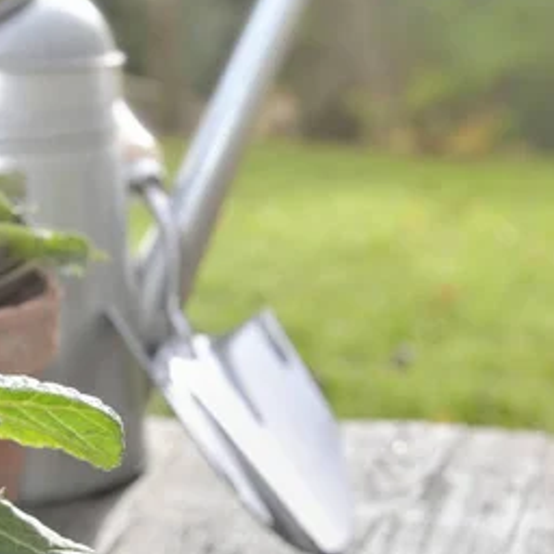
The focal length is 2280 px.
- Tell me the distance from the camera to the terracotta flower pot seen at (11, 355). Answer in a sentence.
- Its depth is about 30.7 in.
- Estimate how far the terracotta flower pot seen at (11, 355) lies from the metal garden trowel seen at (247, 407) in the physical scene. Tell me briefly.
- Around 5.8 in, point to point.
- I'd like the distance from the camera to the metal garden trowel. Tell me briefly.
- 35.0 in, roughly.
